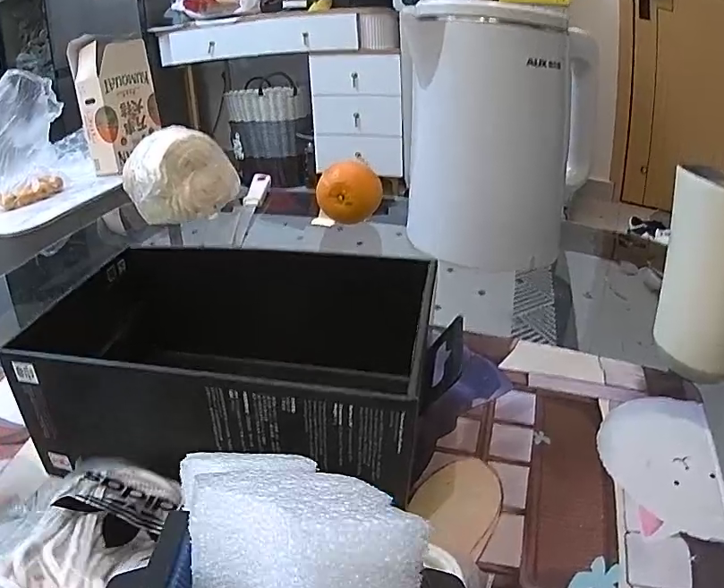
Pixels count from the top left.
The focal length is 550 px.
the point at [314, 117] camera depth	2066 mm
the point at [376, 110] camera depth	1989 mm
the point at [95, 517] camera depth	150 mm
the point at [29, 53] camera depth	2259 mm
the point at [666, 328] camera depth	331 mm
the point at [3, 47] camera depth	2247 mm
